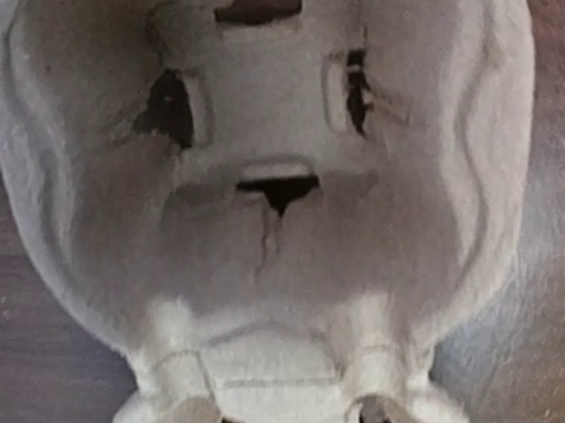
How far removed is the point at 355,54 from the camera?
0.123 meters

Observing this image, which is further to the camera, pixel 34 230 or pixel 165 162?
pixel 165 162

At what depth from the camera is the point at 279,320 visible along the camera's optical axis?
0.351 ft

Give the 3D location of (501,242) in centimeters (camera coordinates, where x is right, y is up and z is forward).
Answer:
(4.2, -0.6, 9.2)

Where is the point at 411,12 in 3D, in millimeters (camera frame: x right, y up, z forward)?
(25, 38, 91)

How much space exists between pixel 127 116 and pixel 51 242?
0.034 meters

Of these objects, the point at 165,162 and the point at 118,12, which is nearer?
the point at 118,12

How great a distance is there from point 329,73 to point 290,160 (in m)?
0.025

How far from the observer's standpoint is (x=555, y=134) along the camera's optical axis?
127mm

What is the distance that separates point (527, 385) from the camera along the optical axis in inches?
6.27

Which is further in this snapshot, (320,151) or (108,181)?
(320,151)

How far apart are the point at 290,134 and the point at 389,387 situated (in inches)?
2.71

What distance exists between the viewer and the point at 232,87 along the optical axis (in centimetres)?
13.0

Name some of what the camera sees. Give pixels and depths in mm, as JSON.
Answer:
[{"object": "pulp cup carrier", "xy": [265, 143], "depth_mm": 135}]

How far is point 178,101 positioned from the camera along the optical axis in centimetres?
13.1

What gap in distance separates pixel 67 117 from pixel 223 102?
46mm

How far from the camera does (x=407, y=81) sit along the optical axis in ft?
0.327

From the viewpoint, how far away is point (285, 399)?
0.113m
